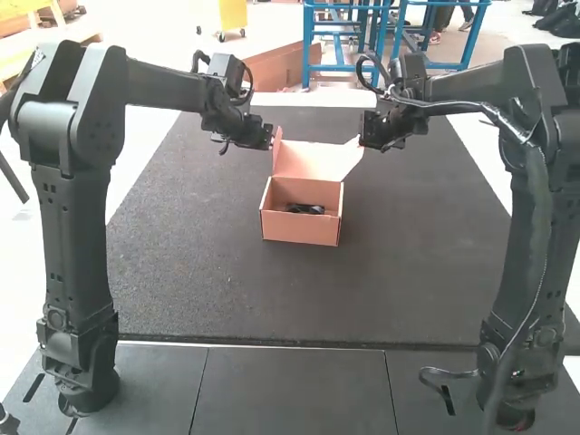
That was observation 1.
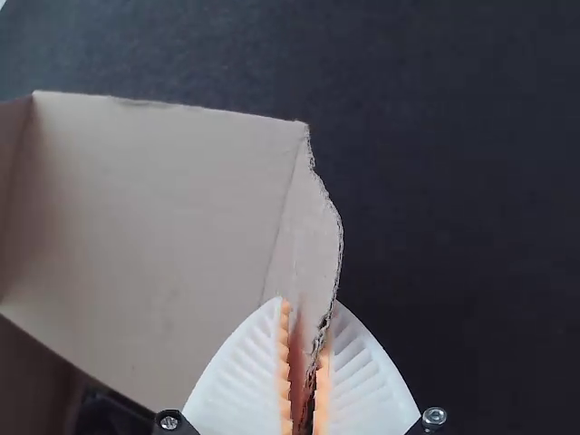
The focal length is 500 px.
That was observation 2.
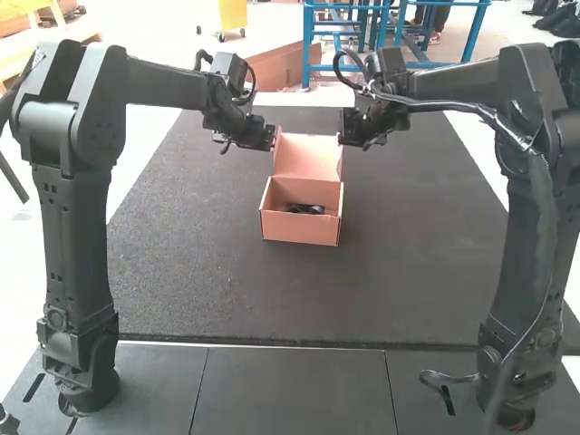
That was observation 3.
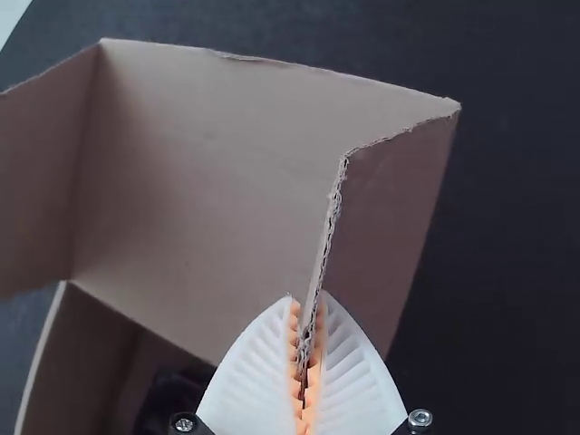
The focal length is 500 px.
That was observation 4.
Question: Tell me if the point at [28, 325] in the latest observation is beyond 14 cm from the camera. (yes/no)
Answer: Yes.

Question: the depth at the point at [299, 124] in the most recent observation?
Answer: Around 19.6 cm.

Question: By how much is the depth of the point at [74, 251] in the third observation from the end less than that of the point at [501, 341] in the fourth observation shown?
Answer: 4.3 cm.

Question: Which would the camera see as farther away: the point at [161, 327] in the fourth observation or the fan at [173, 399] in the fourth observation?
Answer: The fan at [173, 399] in the fourth observation.

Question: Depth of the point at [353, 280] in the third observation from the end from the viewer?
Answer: Around 27.5 cm.

